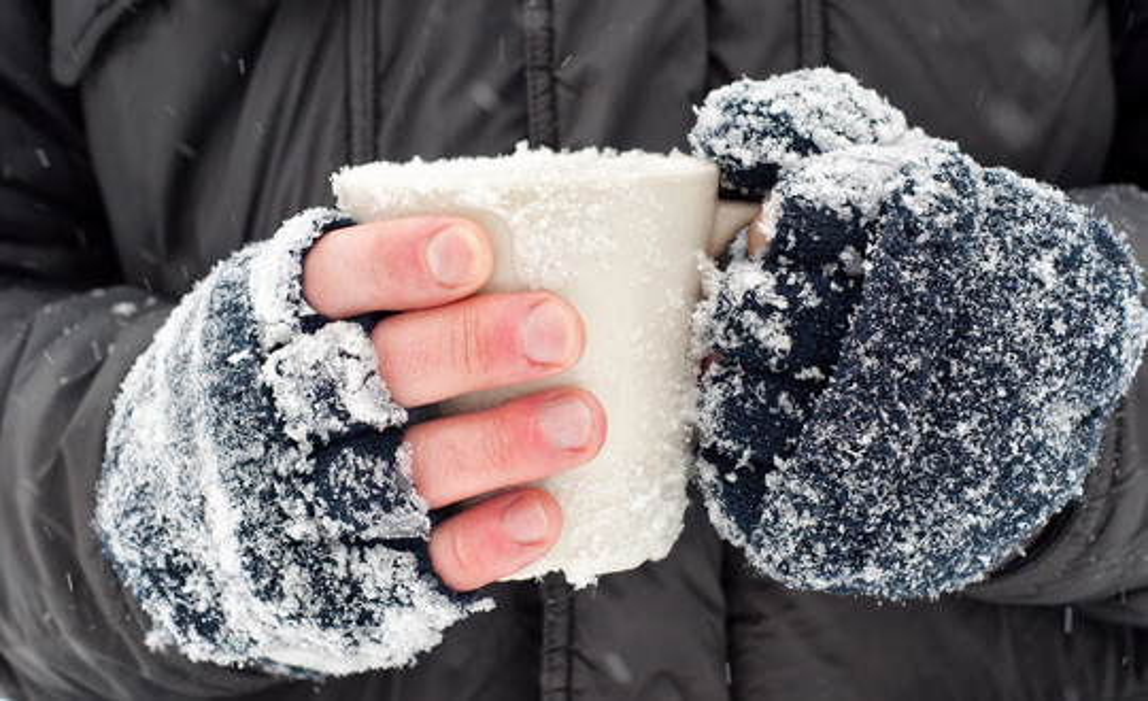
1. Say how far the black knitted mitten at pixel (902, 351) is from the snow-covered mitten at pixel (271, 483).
about 14 cm
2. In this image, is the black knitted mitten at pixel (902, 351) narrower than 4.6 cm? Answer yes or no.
no
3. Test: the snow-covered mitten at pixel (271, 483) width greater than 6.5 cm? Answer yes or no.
yes
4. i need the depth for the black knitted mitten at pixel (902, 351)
about 21 cm
